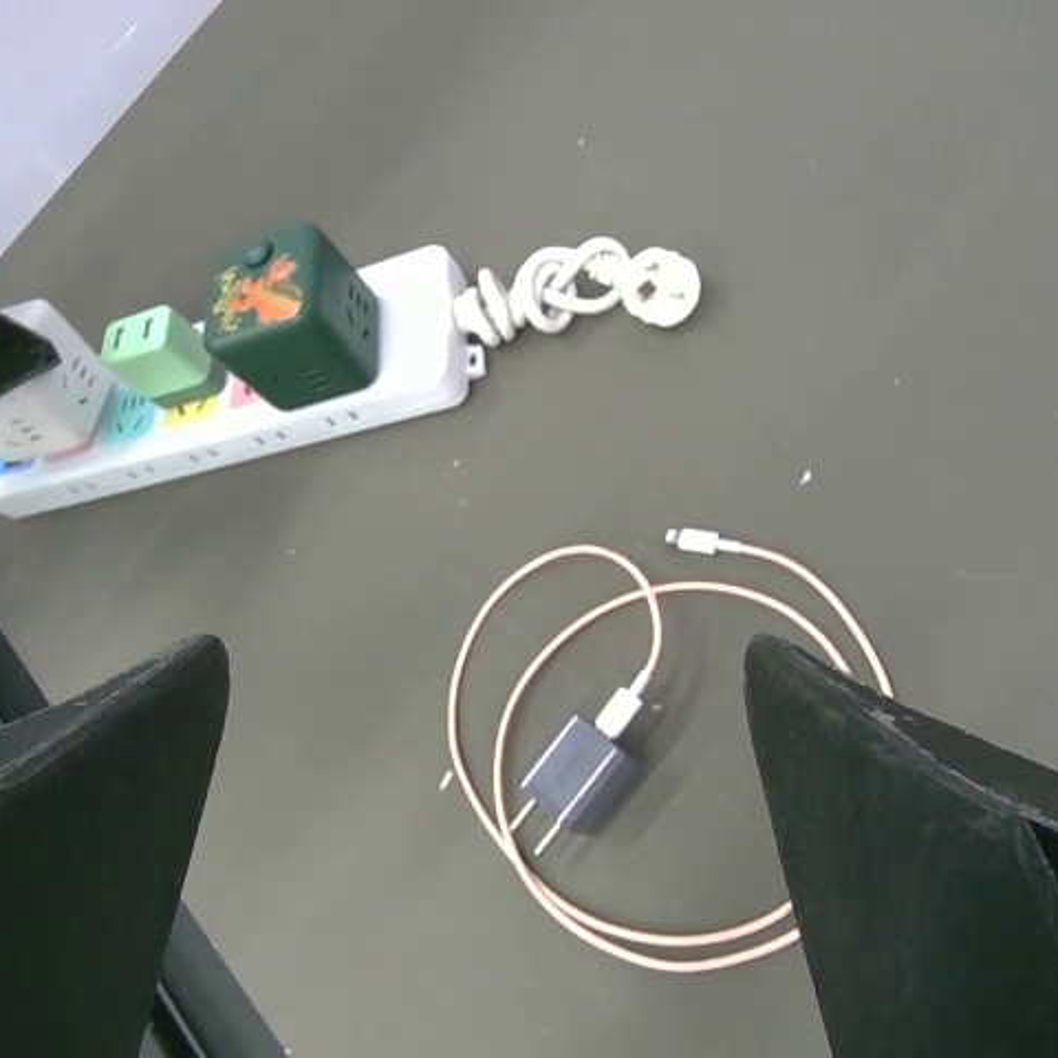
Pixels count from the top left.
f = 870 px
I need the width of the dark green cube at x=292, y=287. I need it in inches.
3.1 in
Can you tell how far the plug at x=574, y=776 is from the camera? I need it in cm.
29.9 cm
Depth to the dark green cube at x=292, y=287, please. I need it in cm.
36.0 cm
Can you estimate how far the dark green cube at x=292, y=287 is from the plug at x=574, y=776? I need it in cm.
22.7 cm
